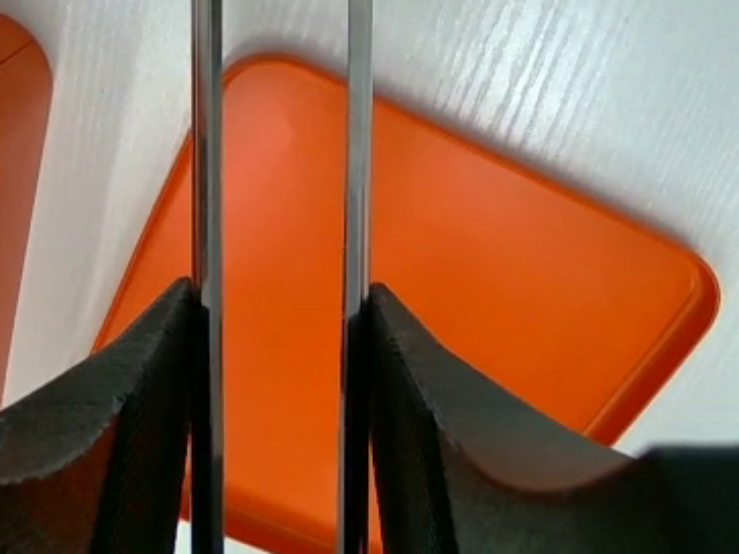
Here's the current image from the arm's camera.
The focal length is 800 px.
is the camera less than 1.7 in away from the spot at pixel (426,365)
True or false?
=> false
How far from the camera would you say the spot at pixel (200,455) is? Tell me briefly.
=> Looks like 5.0 in.
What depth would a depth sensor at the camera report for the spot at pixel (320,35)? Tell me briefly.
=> Roughly 9.3 in from the viewpoint.
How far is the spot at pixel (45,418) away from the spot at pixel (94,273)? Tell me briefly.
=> I'd say 8.0 in.
